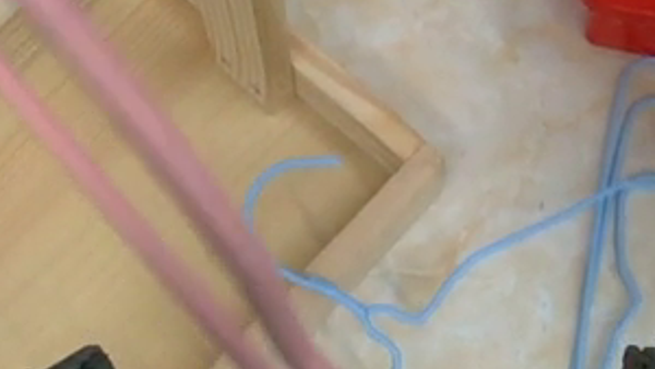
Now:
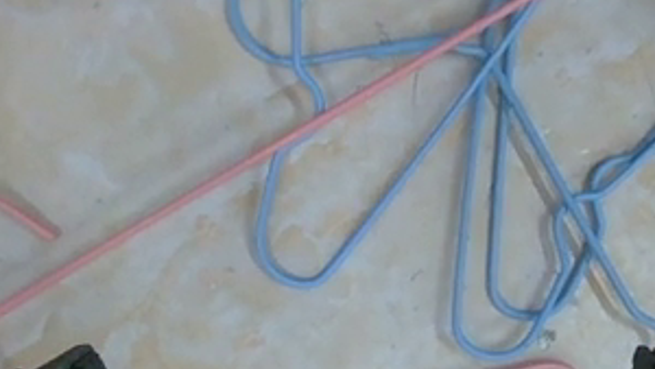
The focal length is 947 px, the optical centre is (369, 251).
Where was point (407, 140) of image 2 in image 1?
out of view
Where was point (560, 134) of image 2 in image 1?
out of view
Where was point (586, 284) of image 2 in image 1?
out of view
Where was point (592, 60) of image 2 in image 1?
out of view
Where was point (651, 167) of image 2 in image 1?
out of view
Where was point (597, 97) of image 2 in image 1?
out of view
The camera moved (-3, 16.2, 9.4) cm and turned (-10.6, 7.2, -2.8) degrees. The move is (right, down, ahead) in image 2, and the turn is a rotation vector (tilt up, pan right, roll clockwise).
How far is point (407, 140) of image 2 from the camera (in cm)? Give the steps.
Same point in image 1: out of view, so can't triangulate
Depth ≈ 39.9 cm
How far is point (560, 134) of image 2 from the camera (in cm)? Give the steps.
Same point in image 1: out of view, so can't triangulate
Depth ≈ 40.7 cm
